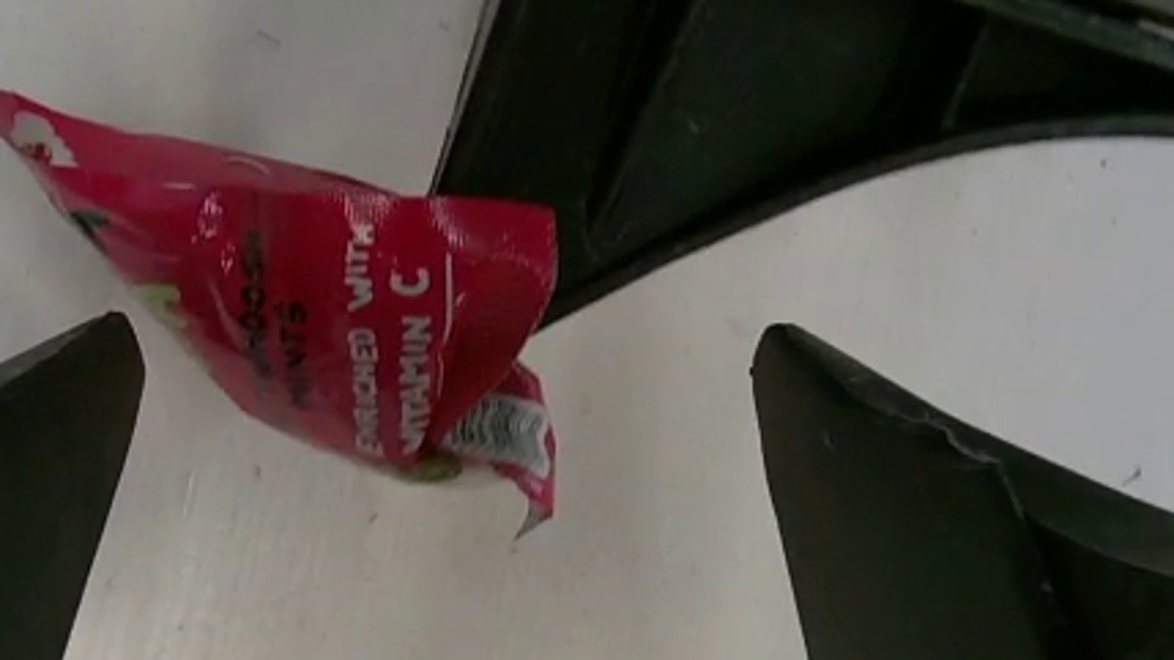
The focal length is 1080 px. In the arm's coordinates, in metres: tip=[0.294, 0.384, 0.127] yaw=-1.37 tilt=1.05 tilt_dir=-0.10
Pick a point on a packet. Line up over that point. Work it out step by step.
Packet: pixel (299, 310)
Where the gripper would land: (246, 338)
Error right in the picture ≈ -0.021 m, ignoring height (the point only appears right of the landing spot because of the viewpoint)
Error up in the picture ≈ 0.005 m
Picture right, in the arm's axes = (cos(yaw), sin(yaw)) = (cos(-1.37), sin(-1.37)) = (0.199, -0.980)
Picture up, in the arm's axes = (-sin(yaw), cos(yaw)) = (0.980, 0.199)
Move = error right × picture right + error up × picture up = -0.021 × (0.199, -0.980) + 0.005 × (0.980, 0.199) = (0.001, 0.022) m
Target = tip + move = (0.294, 0.384) + (0.001, 0.022) = (0.295, 0.406) m
Distance to move = √(0.001² + 0.022²) = 0.022 m
Lined up to begin with (within 0.02 m)? 0.022 ≥ 0.02, so no
